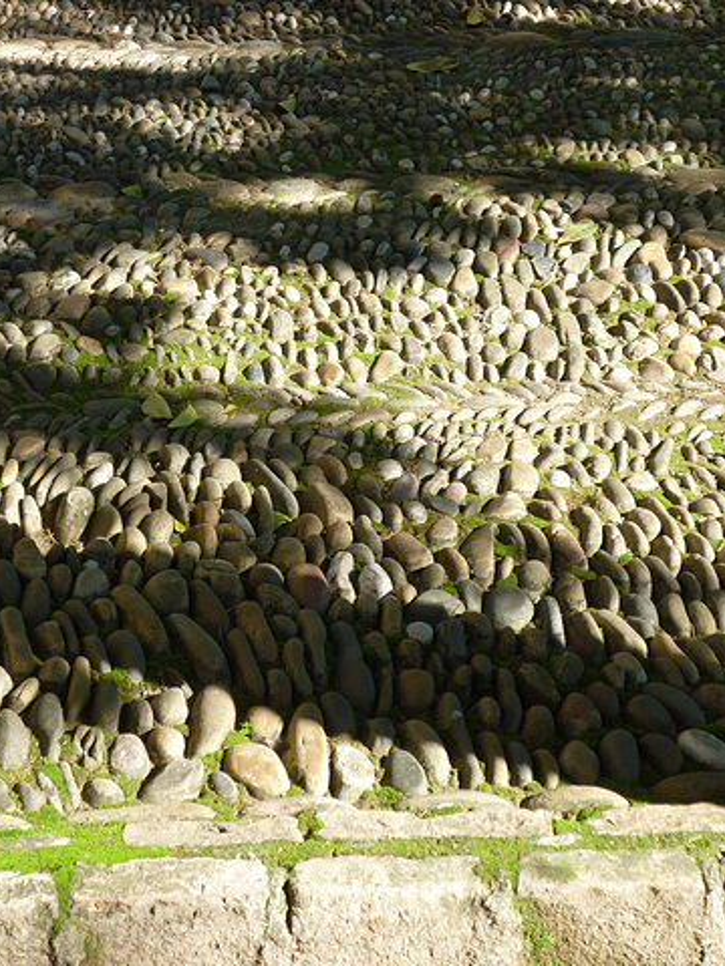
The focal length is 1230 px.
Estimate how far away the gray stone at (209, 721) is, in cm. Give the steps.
Edges: (215, 684), (205, 757)
Physical size ≈ 14.8 cm
Apparent size = √((215 - 205)² + (757 - 684)²) = 74 px
Depth = focal length · physical size / apparent size = 1230 · 14.8 / 74 = 246.0 cm
